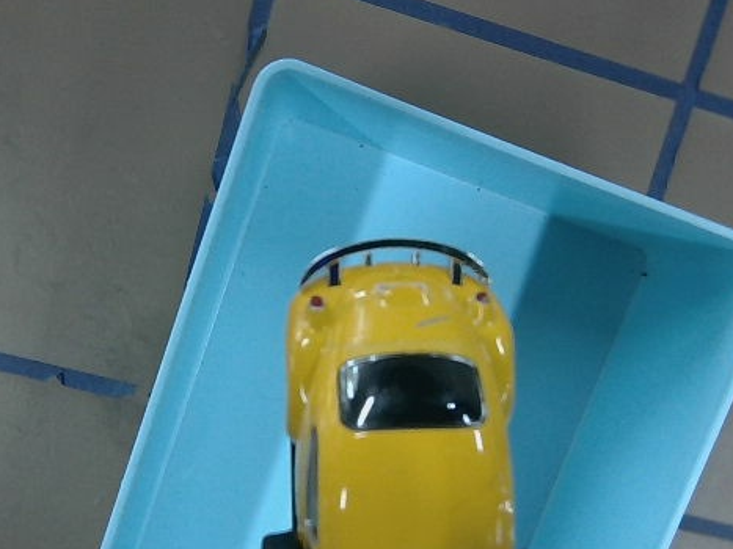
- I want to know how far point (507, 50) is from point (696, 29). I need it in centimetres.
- About 10.5 centimetres
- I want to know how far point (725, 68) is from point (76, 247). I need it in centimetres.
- About 36.8 centimetres
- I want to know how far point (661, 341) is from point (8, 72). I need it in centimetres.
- About 36.5 centimetres
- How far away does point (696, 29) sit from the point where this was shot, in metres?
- About 0.404 metres
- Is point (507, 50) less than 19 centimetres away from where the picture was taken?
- Nope
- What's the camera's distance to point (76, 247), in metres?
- About 0.387 metres
